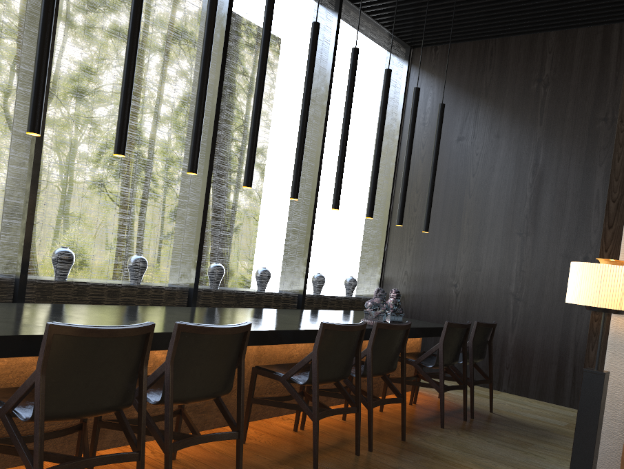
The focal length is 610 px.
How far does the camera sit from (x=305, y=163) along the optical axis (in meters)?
6.59

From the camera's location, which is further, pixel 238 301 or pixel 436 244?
pixel 436 244

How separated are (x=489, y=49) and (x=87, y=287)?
5154 mm

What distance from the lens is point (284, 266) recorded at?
6.61 m

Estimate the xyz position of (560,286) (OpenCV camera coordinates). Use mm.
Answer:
(2598, 542, 6283)

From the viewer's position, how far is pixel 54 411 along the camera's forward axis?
2.24 metres

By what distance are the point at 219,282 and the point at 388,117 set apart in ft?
11.2

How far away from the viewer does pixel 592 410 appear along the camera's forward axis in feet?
9.62

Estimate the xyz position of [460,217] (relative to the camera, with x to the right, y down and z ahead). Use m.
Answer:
(1.72, -0.19, 7.08)

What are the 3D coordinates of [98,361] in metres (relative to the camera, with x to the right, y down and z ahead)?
(-0.82, 0.49, 2.32)

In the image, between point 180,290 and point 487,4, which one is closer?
point 180,290

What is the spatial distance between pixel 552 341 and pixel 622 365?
3256 mm

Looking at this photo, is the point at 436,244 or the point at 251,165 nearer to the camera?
the point at 251,165

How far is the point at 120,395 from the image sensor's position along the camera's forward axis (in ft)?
8.07

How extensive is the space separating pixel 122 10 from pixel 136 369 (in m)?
3.12

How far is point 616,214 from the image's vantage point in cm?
327

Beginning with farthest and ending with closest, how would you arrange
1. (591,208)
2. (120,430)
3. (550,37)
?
1. (550,37)
2. (591,208)
3. (120,430)

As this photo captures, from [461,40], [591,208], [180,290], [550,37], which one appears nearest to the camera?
[180,290]

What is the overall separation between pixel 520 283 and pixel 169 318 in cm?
424

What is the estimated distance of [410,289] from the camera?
24.2ft

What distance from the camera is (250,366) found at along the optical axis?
4109mm

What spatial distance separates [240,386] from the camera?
9.64ft

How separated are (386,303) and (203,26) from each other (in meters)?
2.75
